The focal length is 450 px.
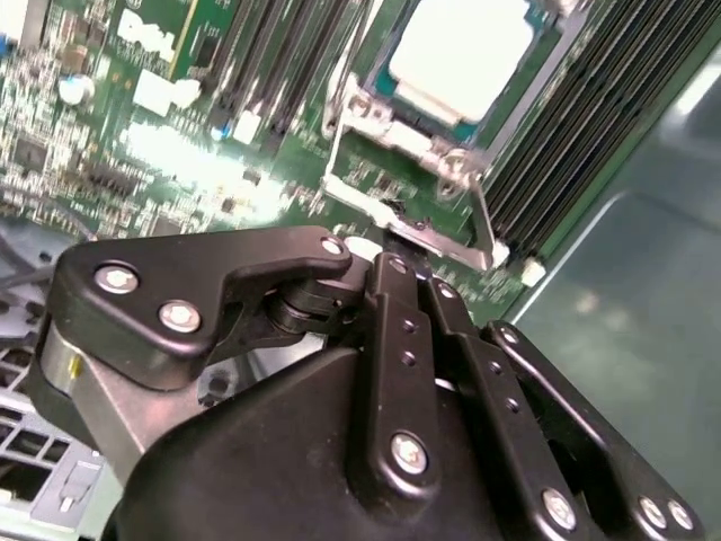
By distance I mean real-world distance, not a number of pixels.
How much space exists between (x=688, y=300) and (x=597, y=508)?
0.095m

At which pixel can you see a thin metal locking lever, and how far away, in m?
(481,215), 0.194 m

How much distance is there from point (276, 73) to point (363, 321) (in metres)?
0.112

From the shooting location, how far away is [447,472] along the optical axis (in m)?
0.071

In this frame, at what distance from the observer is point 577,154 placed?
0.622 feet

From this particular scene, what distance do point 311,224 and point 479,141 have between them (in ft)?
0.261

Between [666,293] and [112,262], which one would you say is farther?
[666,293]

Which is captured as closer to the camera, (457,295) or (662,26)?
(457,295)

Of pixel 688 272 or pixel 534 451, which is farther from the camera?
pixel 688 272

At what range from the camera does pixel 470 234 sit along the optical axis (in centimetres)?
20.6

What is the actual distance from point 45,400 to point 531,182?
7.25 inches

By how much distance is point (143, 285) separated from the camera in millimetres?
72

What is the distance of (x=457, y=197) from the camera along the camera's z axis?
0.198 m

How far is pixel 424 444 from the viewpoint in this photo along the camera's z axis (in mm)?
65

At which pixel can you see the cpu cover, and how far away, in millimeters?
[389,134], 178 millimeters

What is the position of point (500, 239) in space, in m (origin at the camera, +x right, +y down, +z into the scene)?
(0.062, -0.013, 0.196)

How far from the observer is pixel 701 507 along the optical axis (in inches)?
4.68

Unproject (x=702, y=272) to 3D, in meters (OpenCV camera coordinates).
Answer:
(0.113, 0.001, 0.145)

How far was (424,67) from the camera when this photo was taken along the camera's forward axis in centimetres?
16.5
